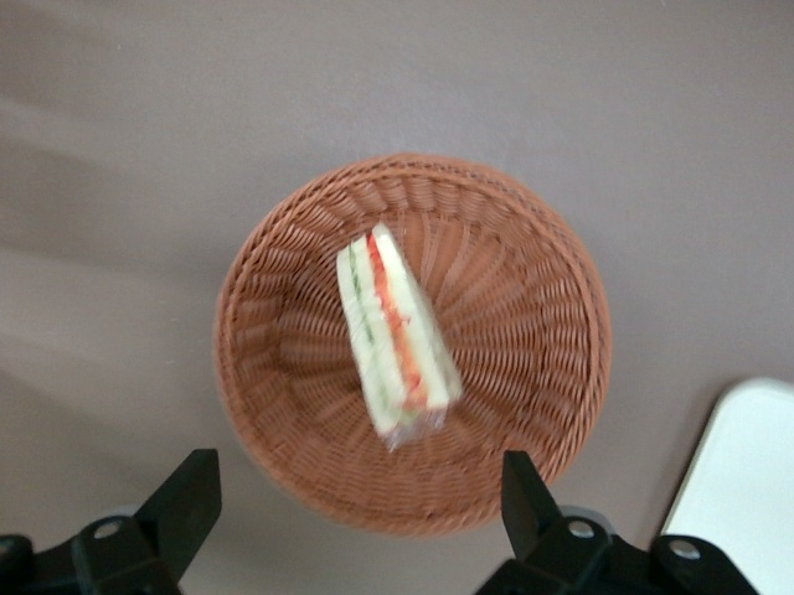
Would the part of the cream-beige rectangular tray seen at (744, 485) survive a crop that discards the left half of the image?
yes
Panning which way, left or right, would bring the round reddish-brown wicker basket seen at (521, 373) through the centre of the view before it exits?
right
